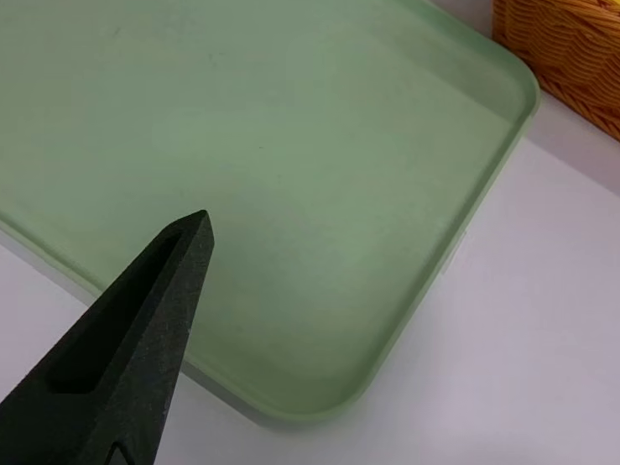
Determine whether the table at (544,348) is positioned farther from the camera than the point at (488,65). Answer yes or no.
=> no
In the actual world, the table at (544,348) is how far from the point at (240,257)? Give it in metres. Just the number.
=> 0.157
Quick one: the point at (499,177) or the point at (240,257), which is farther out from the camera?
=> point at (499,177)
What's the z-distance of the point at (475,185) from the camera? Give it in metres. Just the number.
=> 0.300
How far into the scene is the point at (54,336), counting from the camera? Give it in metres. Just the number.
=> 0.239
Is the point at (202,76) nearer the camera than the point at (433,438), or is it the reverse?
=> point at (433,438)
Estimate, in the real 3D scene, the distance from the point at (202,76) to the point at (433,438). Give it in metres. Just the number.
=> 0.224
